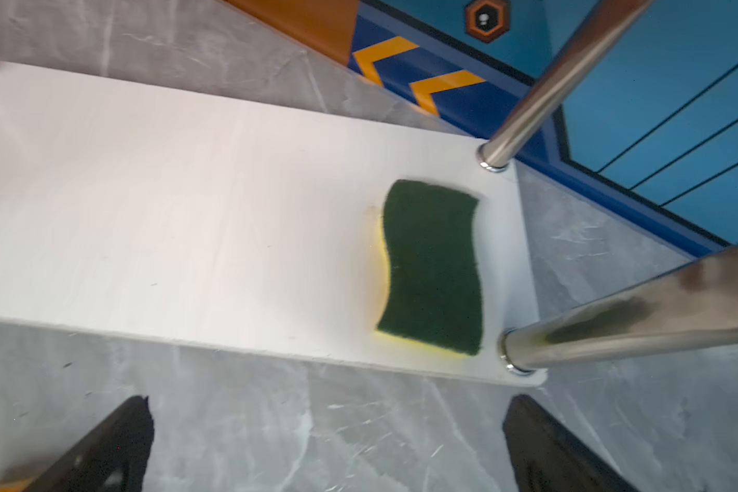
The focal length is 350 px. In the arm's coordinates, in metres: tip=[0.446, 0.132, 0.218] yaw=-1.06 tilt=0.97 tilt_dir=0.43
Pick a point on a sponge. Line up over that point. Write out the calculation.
Sponge: at (433, 313)
Where the gripper would land: (305, 419)
Error right in the picture ≈ 0.078 m
Error up in the picture ≈ 0.058 m
Picture right, in the arm's axes = (cos(yaw), sin(yaw)) = (cos(-1.06), sin(-1.06)) = (0.489, -0.872)
Picture up, in the arm's axes = (-sin(yaw), cos(yaw)) = (0.872, 0.489)
Move = error right × picture right + error up × picture up = 0.078 × (0.489, -0.872) + 0.058 × (0.872, 0.489) = (0.089, -0.040) m
New position = tip + move = (0.446, 0.132) + (0.089, -0.040) = (0.535, 0.092) m
Distance to move = √(0.089² + (-0.040)²) = 0.098 m
Lined up before the move (within 0.02 m)? 0.098 ≥ 0.02, so no
